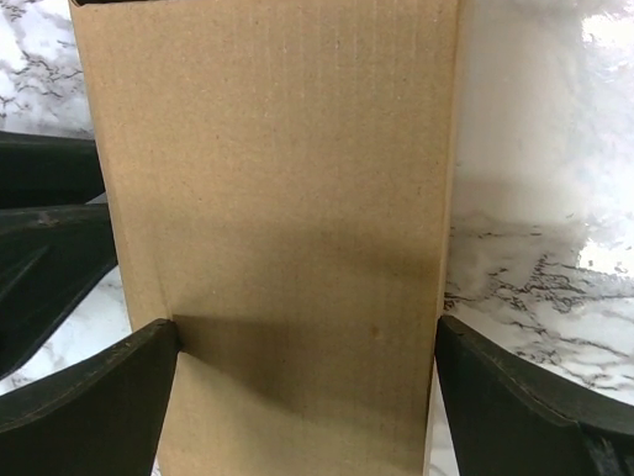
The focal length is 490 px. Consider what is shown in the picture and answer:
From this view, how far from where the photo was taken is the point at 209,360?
5.77 inches

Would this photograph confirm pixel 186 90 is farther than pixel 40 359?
No

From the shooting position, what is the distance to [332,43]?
0.103 meters

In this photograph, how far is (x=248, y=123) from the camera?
4.58 inches

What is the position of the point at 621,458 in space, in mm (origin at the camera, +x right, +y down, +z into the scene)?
(35, 25, 53)

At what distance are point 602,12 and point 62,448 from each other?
15.9 cm

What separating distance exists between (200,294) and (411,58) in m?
0.084

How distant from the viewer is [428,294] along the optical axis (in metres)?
0.114

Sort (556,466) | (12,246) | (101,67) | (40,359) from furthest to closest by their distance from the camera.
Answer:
(40,359) → (12,246) → (101,67) → (556,466)

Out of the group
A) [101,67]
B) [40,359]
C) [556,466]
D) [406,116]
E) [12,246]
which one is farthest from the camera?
[40,359]

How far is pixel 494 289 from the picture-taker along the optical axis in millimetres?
160

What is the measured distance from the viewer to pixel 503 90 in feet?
0.464

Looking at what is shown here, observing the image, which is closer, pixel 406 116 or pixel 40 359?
pixel 406 116

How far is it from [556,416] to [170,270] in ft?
0.348

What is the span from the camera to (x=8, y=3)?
197 mm

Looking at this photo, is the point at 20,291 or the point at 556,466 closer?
the point at 556,466

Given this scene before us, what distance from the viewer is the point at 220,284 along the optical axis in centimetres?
13.5

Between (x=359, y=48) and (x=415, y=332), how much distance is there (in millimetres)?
67

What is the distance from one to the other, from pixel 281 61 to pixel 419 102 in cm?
3.2

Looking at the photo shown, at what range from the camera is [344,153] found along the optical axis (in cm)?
11.0

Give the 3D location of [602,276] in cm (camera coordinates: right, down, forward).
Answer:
(8.8, 1.2, 14.6)

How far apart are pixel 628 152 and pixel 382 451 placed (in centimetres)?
10.9

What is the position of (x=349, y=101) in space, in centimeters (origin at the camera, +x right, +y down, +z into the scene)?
(0.7, -2.9, 10.6)
